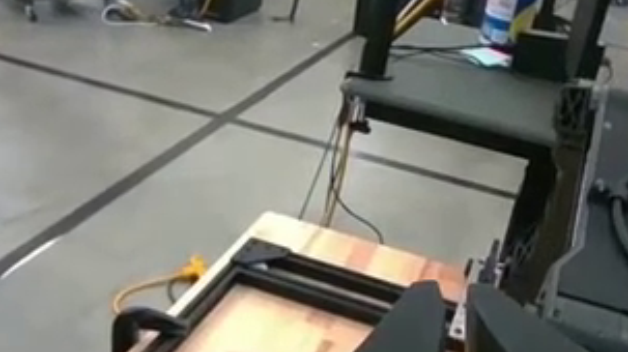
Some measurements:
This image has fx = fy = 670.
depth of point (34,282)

2.15 m.

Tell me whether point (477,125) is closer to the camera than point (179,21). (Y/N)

Y.

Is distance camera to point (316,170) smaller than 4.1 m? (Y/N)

Y.

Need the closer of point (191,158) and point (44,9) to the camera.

Point (191,158).

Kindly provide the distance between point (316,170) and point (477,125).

1.91 m.

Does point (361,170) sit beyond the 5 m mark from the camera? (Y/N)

N.

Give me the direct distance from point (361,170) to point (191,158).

0.73 m.

